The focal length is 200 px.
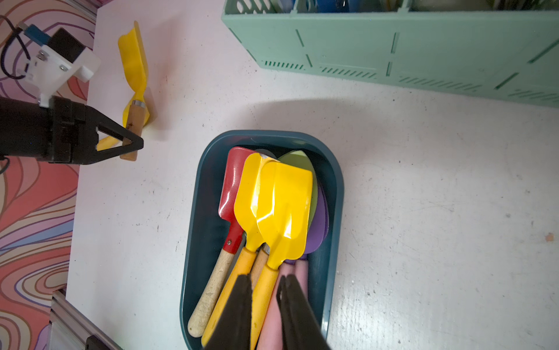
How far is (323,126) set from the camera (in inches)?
9.37

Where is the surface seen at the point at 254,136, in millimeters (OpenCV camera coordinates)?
(-16, -37, 206)

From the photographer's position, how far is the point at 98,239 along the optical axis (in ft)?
1.457

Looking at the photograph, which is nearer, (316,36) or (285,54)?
(316,36)

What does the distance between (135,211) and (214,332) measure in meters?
0.414

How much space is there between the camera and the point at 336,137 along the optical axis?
231 millimetres

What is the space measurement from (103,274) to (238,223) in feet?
1.317

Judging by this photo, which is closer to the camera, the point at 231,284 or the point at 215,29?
the point at 231,284

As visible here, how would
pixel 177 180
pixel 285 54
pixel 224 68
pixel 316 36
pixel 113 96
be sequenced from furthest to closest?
pixel 113 96, pixel 177 180, pixel 224 68, pixel 285 54, pixel 316 36

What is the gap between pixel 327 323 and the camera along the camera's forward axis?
0.575 feet

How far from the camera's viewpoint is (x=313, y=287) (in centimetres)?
22.3

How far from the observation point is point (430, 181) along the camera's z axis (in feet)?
0.624

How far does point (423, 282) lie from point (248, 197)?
189mm

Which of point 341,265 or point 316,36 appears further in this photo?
point 341,265

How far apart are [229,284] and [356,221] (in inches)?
6.17

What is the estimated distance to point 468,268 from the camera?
17.5 cm

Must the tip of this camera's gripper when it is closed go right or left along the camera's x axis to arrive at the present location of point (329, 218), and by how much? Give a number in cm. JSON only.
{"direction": "right", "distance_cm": 6.2}

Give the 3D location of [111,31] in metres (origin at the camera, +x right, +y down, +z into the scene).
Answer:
(-0.388, -0.326, 0.477)

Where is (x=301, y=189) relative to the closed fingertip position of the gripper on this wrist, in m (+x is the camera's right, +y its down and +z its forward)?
(0.030, -0.037, 0.097)

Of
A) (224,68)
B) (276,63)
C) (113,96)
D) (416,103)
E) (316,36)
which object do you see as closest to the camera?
(316,36)

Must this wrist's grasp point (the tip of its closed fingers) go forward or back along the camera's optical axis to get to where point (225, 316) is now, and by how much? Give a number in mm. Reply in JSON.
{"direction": "back", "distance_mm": 28}

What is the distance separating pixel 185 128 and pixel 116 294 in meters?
0.351

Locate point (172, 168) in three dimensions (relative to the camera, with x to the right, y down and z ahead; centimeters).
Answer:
(-17.5, -1.0, 35.0)

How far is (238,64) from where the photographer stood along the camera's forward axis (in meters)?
0.301

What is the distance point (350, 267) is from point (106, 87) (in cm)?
62.0

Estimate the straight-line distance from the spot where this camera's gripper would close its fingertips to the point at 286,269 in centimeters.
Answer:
12.6

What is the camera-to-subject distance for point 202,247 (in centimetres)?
25.7
